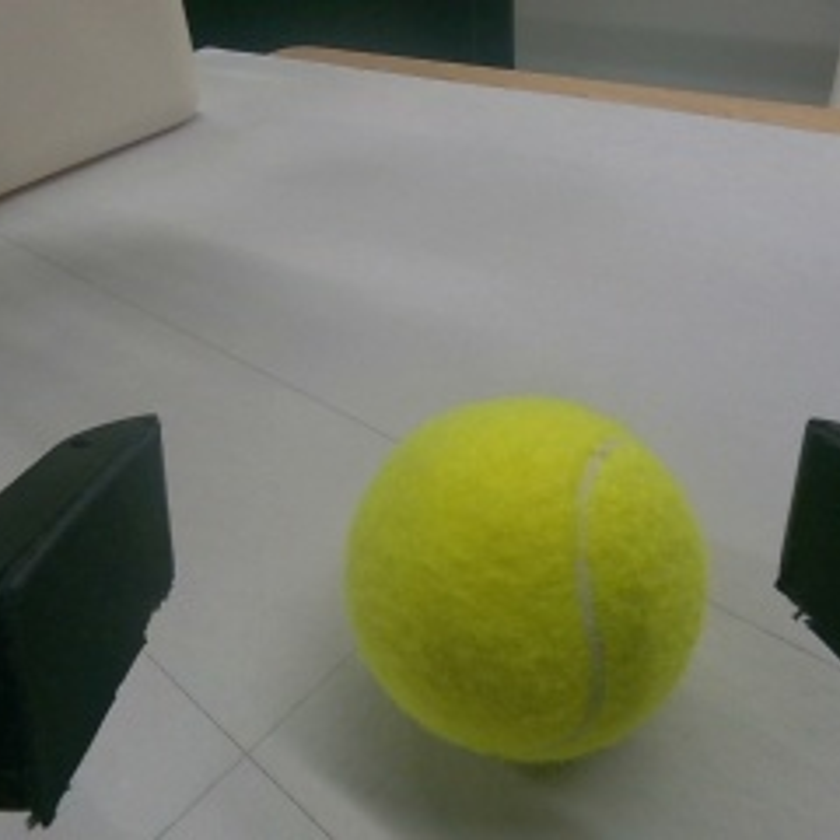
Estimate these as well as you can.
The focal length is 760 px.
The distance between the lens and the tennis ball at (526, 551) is 11.7 cm.
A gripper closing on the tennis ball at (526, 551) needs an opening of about 6.2 cm.
